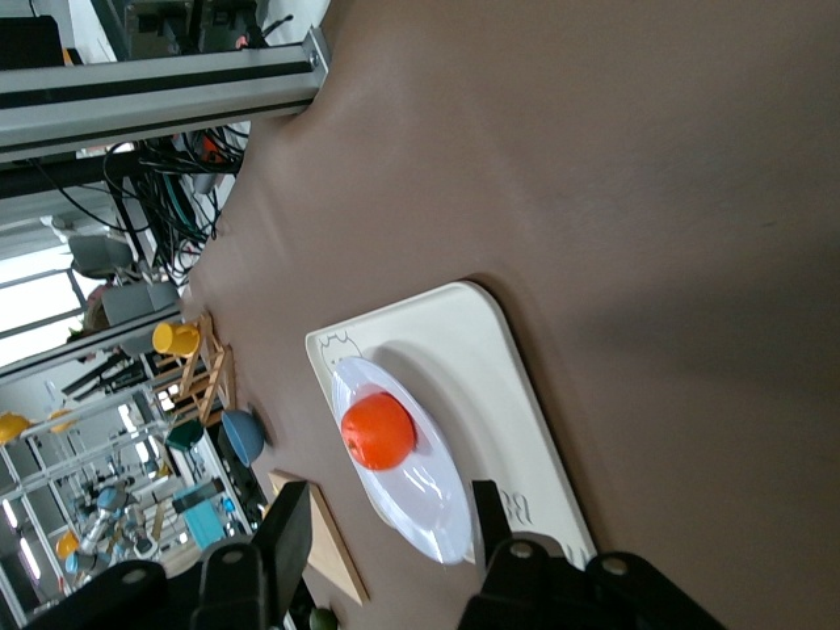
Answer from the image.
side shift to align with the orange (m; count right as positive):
-0.03
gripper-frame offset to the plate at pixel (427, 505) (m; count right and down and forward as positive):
[0.02, 0.19, 0.37]
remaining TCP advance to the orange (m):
0.31
